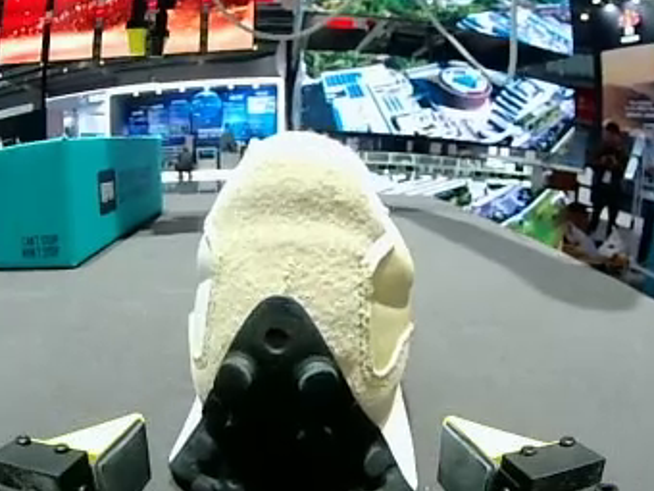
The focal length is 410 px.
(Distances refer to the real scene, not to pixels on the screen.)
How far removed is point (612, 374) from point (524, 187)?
2.99 m

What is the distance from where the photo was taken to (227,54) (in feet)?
16.54

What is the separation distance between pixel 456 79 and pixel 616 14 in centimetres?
264.4

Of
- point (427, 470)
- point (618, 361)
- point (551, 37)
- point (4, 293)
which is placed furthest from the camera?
point (551, 37)

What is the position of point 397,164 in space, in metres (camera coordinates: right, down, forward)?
(0.461, -0.535, 2.624)

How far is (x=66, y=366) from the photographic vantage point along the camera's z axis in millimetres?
199

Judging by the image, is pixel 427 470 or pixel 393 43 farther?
pixel 393 43

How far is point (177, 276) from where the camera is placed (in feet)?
1.21

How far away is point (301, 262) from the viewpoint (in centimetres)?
10.3

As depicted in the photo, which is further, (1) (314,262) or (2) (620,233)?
(2) (620,233)

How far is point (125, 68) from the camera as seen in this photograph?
470.5cm

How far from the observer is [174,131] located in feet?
17.15

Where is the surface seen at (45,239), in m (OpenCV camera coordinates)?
(-0.303, -0.012, 0.364)

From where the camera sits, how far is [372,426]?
11.3 centimetres

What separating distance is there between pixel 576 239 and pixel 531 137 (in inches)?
46.16

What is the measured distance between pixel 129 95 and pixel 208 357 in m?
5.91

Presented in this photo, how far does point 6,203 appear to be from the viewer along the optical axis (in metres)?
0.35

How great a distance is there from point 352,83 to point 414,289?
237.4 cm

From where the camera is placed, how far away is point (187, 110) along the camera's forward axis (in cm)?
518.6

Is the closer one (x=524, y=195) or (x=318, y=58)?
(x=318, y=58)

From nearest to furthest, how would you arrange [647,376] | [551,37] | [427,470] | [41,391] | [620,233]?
1. [427,470]
2. [41,391]
3. [647,376]
4. [551,37]
5. [620,233]

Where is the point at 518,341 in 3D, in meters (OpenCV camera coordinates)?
(0.130, 0.063, 0.250)

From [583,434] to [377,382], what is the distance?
12.7 cm
